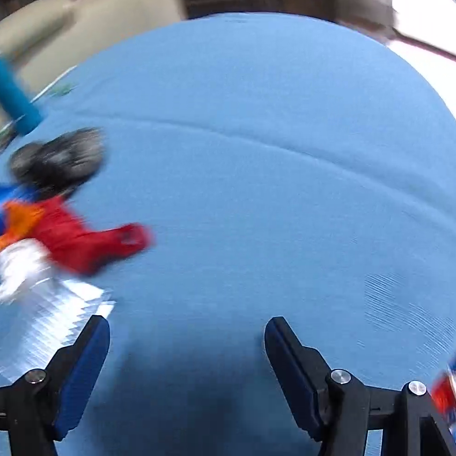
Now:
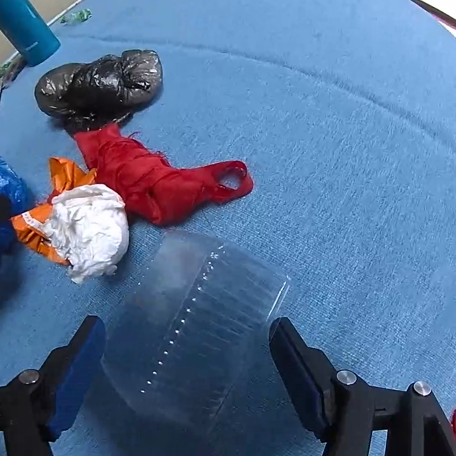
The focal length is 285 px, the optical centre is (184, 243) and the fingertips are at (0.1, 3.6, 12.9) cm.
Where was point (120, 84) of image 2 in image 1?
[64, 162]
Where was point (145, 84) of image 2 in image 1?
[85, 160]
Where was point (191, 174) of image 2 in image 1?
[96, 234]
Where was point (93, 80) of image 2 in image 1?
[47, 158]
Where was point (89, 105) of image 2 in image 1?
[48, 177]
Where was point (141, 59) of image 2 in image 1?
[84, 138]
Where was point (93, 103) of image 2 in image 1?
[50, 176]
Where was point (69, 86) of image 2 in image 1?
[33, 162]
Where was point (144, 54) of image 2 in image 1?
[87, 134]
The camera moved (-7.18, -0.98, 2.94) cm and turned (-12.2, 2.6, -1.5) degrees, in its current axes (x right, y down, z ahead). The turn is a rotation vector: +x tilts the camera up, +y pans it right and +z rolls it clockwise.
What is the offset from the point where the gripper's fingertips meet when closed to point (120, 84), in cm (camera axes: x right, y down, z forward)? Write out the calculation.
Match in image 1: (64, 162)
Lens distortion: too large to triangulate
Depth ≈ 19.9 cm
Right of the camera ≈ -5.2 cm
Down from the camera ≈ -12.8 cm
From the fingertips = (right, down, depth) − fingertips = (-5.2, -12.8, 19.9) − (0.1, 3.6, 12.9) = (-5.3, -16.4, 7.0) cm
Would closing now pinch that exact spot? no
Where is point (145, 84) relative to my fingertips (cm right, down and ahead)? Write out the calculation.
Match in image 1: (85, 160)
Lens distortion: large, but it has little effect on this depth
With the camera's turn undone = (85, 160) rotated by (12.2, -2.6, 1.5) degrees = (63, 83)
Disparity in x = 63 − 145 = -82 px
Pixels from centre = 63 − 184 = -121 px
Depth = (focal length × move right − pixels from centre × move ahead) / disparity = (285 × (-7.18) − (-121) × 2.94) / (-82) = (-2046.3 − (-355.74)) / (-82) = -1690.56 / (-82) = 20.6 cm
Right of the camera ≈ -3.2 cm
Down from the camera ≈ -13.1 cm
From the fingertips = (right, down, depth) − fingertips = (-3.2, -13.1, 20.6) − (0.1, 3.6, 12.9) = (-3.3, -16.7, 7.7) cm
Would closing now pinch that exact spot? no
